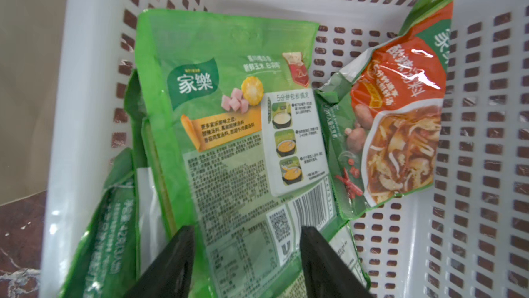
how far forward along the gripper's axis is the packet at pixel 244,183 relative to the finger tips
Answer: 0.6 inches
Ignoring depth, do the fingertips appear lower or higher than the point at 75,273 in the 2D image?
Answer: higher
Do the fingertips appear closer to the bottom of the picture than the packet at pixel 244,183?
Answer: yes
